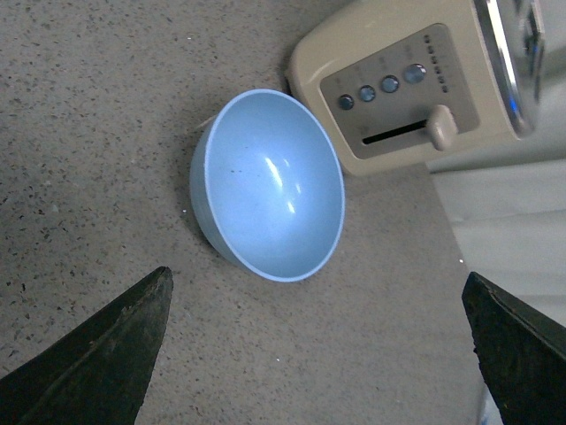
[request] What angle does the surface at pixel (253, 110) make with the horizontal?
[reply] Approximately 70°
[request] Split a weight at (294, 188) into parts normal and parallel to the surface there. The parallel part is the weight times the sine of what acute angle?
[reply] Approximately 52°
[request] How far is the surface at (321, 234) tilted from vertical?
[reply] Approximately 25°
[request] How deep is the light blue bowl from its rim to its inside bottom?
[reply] Approximately 55 mm
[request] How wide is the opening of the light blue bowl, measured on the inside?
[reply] Approximately 129 mm
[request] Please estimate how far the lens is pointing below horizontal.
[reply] Approximately 44°
